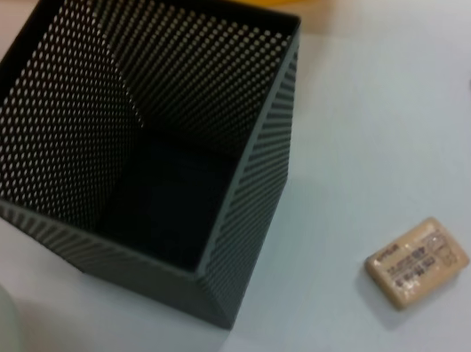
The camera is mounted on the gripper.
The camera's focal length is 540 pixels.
[INFO] camera-to-trash can at column 125, row 134 distance: 0.231 m
[INFO] physical length of the eraser: 0.034 m
[INFO] the eraser at column 426, row 256 to the trash can at column 125, row 134 dist: 0.130 m
